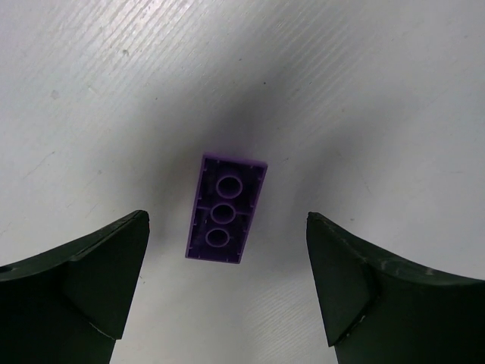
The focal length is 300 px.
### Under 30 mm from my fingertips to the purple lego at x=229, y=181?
yes

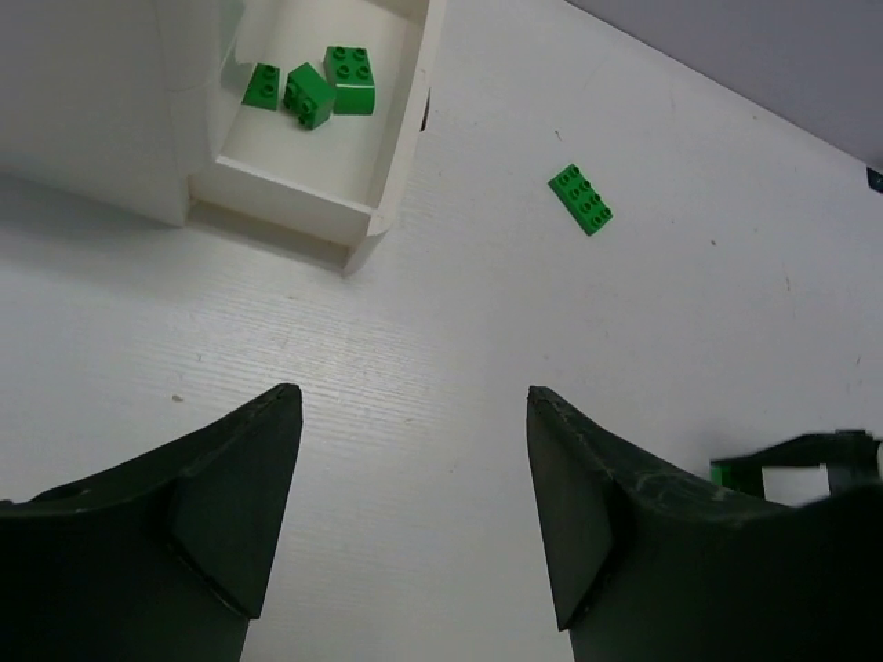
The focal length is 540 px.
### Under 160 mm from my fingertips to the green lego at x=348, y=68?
no

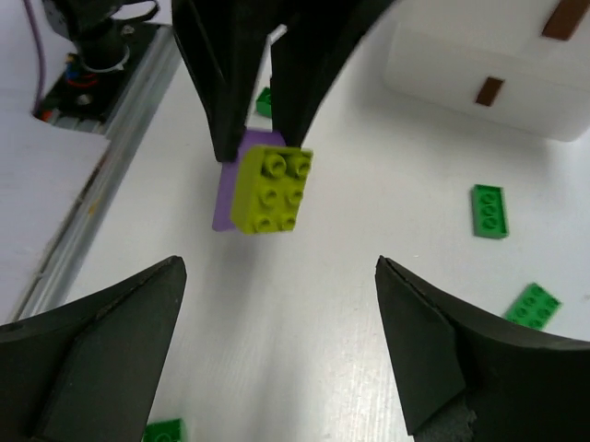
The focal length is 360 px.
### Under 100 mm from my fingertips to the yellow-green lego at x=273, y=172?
yes

